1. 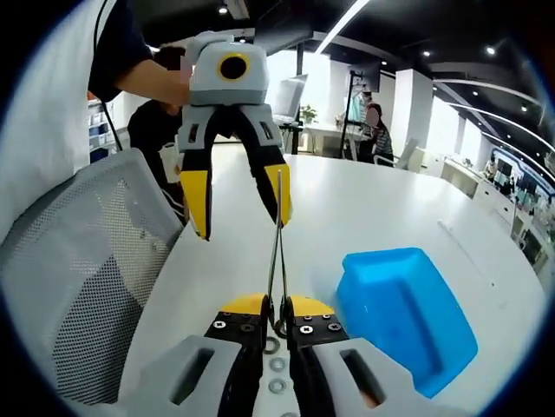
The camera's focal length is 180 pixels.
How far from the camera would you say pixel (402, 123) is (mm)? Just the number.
2983
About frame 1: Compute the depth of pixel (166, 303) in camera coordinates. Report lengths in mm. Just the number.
158
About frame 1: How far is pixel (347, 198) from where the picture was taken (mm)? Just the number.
404
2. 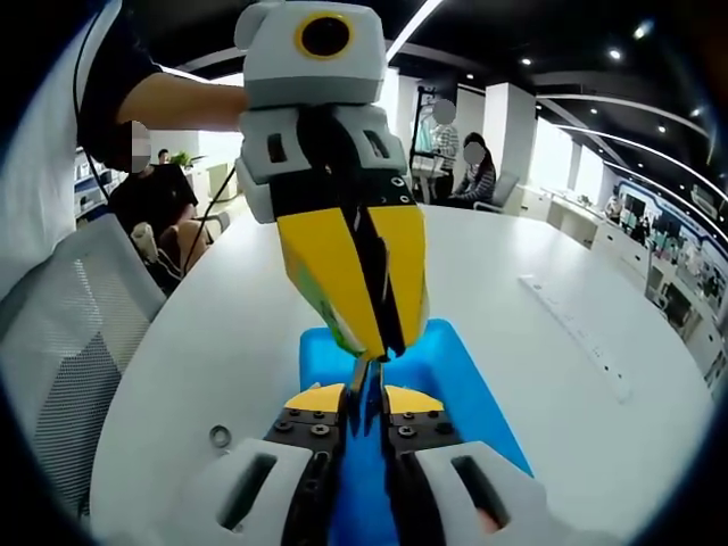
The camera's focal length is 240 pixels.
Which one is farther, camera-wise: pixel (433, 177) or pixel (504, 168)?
pixel (504, 168)
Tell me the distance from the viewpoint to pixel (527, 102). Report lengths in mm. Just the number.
2551
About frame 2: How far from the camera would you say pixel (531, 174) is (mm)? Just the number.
3371
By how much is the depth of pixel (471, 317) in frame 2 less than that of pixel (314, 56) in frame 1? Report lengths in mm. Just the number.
2658
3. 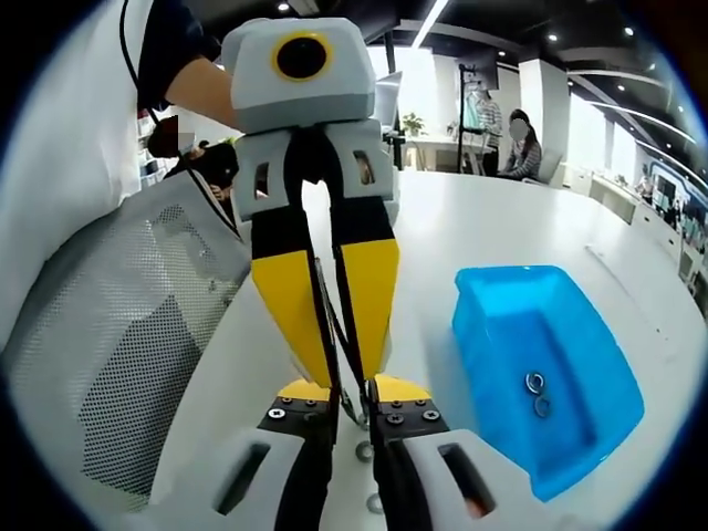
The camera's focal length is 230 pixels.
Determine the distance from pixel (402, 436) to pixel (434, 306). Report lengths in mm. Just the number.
160
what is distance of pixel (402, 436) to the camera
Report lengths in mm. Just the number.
61
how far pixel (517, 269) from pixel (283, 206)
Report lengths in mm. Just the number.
181
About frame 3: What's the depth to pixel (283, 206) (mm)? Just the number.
87
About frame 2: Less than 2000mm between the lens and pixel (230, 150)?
no
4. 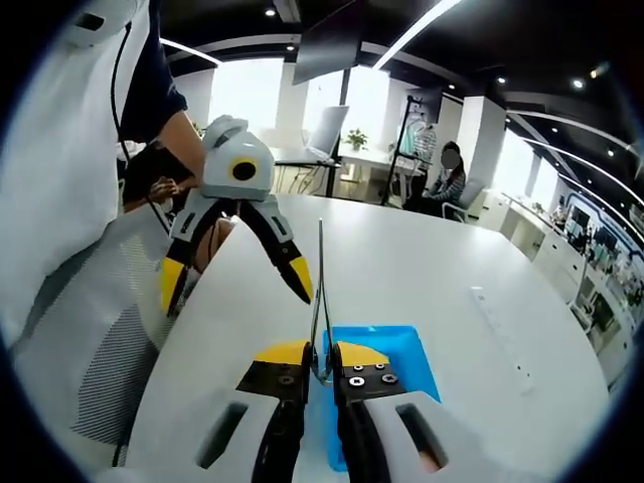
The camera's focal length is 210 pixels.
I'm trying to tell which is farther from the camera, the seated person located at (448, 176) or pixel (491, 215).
pixel (491, 215)
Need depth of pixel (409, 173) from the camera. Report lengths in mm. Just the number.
2098
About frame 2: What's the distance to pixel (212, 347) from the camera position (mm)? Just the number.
206
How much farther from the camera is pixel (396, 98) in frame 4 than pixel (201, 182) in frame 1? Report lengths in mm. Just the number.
3139
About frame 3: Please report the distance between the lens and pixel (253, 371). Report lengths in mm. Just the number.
161
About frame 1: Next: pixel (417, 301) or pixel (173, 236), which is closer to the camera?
pixel (417, 301)
